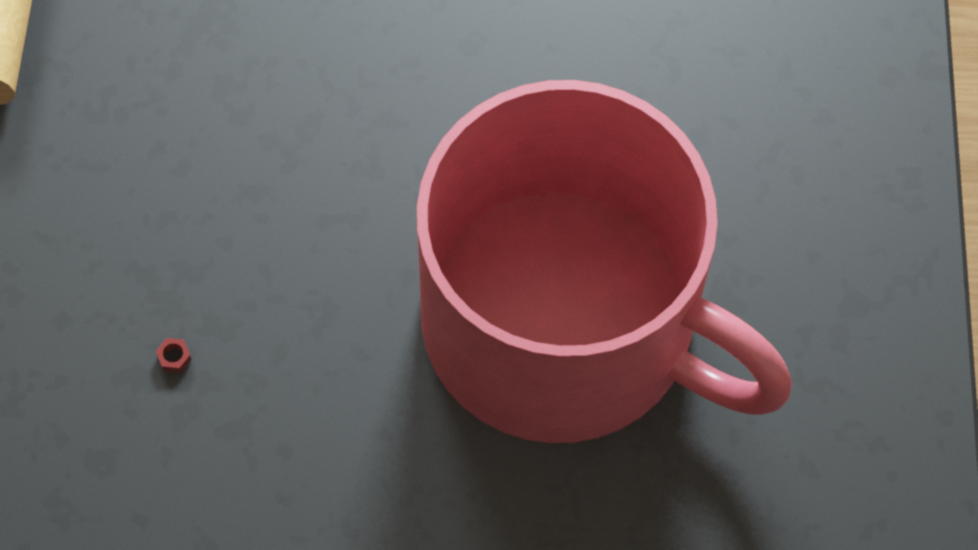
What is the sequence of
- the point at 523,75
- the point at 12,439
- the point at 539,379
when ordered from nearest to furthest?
the point at 539,379
the point at 12,439
the point at 523,75

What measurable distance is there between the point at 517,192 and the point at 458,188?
4.0 centimetres

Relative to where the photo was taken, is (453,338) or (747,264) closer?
(453,338)

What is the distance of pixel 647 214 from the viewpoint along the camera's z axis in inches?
30.73

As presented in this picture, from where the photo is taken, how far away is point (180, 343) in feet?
2.535

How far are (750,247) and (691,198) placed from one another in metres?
0.069

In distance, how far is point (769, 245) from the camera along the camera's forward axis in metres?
0.793

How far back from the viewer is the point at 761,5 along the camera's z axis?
2.712ft

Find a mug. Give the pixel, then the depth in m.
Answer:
(575,265), 0.785 m

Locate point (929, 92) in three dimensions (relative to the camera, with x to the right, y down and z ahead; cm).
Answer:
(14.9, -6.2, 81.5)

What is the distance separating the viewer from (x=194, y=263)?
2.587ft

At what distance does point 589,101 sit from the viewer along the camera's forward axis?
729mm

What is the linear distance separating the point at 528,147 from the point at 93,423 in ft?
0.537

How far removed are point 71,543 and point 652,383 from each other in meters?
0.188

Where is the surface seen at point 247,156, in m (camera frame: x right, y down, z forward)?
(-0.080, -0.039, 0.803)

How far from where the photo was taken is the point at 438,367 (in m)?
0.766

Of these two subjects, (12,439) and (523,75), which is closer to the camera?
(12,439)

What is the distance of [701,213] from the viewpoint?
2.368 feet
